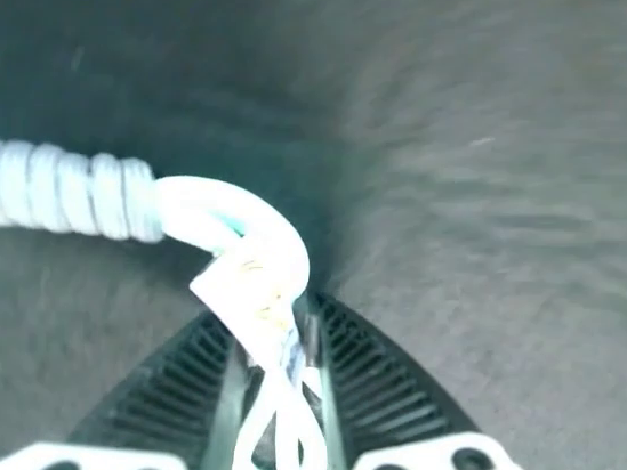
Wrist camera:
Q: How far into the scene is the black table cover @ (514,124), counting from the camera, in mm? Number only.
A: 118
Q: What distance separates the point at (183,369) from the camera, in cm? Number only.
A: 10.3
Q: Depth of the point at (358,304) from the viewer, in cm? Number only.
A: 13.3
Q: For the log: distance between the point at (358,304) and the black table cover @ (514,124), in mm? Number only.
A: 58
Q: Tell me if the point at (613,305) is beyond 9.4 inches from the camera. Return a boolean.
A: false
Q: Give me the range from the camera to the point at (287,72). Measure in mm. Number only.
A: 112
